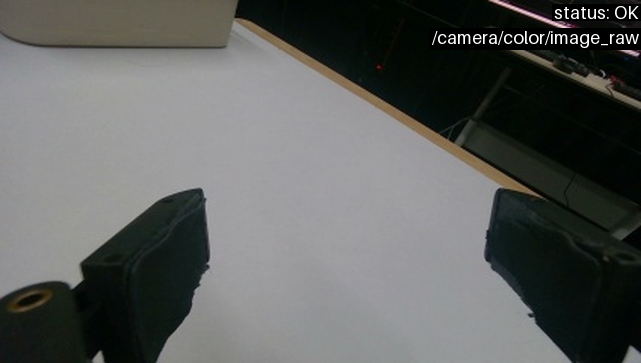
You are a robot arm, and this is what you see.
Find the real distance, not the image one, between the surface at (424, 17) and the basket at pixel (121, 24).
969 mm.
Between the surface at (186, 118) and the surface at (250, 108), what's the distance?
74 mm.
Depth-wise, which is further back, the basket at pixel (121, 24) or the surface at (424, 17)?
The surface at (424, 17).
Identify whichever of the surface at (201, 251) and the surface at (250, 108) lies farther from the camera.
The surface at (250, 108).
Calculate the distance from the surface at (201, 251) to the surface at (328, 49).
1650 mm.
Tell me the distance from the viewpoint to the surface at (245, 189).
248 mm.
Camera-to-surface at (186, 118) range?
298 mm.
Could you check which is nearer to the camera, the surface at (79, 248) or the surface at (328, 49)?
The surface at (79, 248).
